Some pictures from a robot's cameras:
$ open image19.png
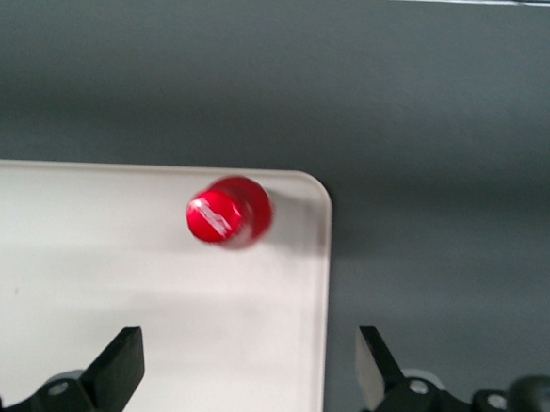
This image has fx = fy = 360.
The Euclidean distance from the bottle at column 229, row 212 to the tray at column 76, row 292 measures 10.1 in.
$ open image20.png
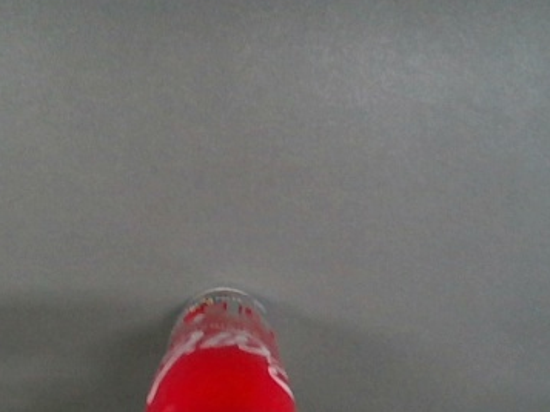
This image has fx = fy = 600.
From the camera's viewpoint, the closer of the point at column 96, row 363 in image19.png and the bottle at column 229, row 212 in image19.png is the point at column 96, row 363 in image19.png.
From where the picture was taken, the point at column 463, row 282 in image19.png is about 14.3 in away.
